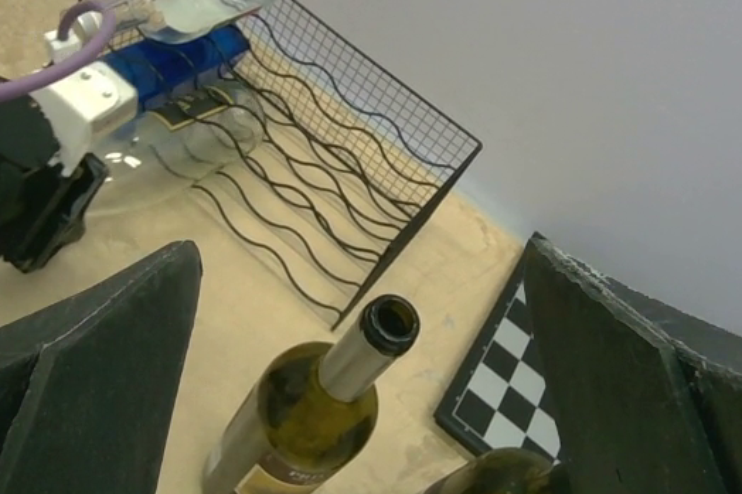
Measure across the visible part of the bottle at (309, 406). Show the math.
Actual size ~ 7.1 cm
Endpoints: (263, 375), (365, 443)
Apparent size = sqrt((365 - 263)**2 + (443 - 375)**2) = 123 px
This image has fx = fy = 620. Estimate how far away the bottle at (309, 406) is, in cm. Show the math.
Distance = focal length * actual size / apparent size = 620 * 7.1 / 123 = 35.8 cm
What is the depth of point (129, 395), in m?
0.10
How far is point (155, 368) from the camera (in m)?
0.11
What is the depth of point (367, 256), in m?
0.68
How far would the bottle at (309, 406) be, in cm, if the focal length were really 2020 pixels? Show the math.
Distance = focal length * actual size / apparent size = 2020 * 7.1 / 123 = 116.6 cm
